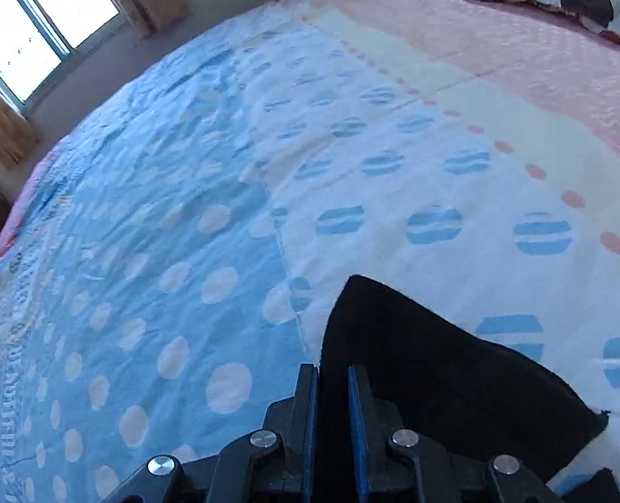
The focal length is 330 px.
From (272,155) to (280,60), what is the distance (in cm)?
24.5

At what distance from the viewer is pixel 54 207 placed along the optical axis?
1.713 feet

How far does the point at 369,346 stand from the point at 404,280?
0.042 m

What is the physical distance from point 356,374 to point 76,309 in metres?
0.316

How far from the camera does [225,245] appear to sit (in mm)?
231

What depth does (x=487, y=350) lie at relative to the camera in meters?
0.104

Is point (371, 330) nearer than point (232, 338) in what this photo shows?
Yes

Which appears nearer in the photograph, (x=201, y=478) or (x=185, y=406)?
(x=201, y=478)

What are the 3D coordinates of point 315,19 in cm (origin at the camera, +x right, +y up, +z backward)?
(0.3, 43.8, -51.2)

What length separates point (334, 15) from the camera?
1.621ft

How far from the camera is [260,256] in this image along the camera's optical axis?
20.9 centimetres

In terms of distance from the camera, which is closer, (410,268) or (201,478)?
(201,478)

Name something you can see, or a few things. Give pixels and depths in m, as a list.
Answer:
- pants [432, 376]: 0.108 m

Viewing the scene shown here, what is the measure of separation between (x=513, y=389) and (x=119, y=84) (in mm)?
2282

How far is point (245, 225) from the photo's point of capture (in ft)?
0.769

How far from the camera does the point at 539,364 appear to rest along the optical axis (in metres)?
0.097

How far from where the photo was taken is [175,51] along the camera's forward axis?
101.9 cm

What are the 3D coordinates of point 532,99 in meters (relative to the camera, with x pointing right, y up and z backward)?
(0.170, 0.126, -0.197)
